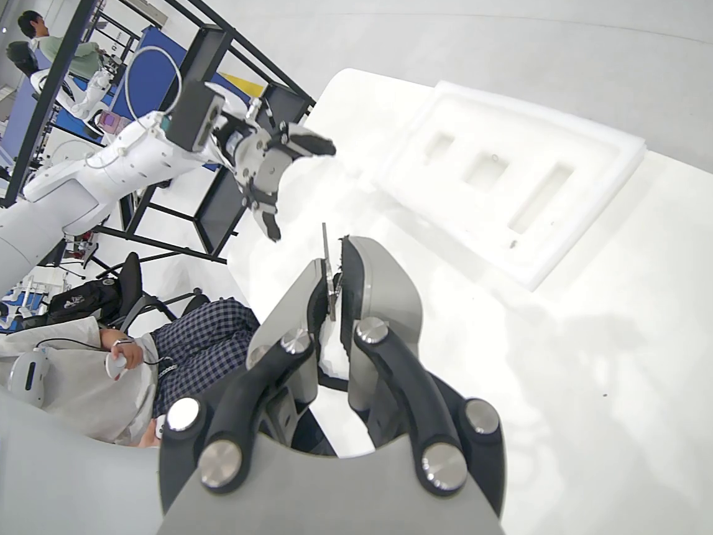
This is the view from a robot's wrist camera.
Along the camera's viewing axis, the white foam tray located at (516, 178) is 38.3 cm out.
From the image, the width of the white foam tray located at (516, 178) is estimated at 20.4 cm.
